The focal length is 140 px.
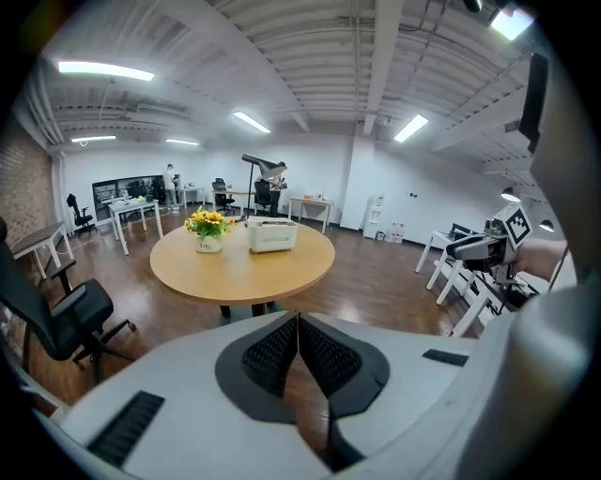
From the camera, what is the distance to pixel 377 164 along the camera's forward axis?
3.193 meters

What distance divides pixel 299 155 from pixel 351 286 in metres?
3.685

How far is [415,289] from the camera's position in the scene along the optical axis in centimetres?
158.8

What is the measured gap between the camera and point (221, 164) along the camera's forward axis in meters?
4.433

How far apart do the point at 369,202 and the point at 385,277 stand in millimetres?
2301

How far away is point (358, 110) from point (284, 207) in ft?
10.414

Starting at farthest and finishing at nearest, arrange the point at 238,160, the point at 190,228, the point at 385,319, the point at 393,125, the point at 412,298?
the point at 238,160 → the point at 393,125 → the point at 412,298 → the point at 385,319 → the point at 190,228

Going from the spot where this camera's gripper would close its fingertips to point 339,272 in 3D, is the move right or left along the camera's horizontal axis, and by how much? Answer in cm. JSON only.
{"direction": "right", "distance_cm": 52.9}

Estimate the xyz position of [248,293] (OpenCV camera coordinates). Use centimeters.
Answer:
(-15.2, 16.8, 38.5)

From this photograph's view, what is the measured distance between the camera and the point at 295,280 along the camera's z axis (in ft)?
1.552

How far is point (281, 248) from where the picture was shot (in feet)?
1.997

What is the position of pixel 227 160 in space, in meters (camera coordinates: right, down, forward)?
(-2.553, -2.683, 4.330)

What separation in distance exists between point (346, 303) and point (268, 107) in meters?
3.985

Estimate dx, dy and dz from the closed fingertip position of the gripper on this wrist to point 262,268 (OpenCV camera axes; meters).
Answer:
(-0.151, 0.068, 0.410)

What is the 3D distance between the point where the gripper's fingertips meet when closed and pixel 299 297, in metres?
1.363

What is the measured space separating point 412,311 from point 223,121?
590.9cm

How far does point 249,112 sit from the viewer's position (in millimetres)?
2657

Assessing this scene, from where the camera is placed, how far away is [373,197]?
3401 mm

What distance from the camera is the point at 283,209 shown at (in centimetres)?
436.7

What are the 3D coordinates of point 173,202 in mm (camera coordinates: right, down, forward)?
(-4379, -1167, 3859)

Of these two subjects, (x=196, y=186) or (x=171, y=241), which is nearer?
(x=171, y=241)

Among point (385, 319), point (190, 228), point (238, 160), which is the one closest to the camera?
point (190, 228)

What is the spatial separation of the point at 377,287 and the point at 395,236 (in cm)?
251.8

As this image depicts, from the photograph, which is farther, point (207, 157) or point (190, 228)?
point (207, 157)

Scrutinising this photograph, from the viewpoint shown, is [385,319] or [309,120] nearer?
[385,319]

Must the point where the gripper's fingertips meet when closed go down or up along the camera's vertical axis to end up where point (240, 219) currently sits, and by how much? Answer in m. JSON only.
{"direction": "up", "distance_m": 0.184}

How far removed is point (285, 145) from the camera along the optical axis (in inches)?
146.71
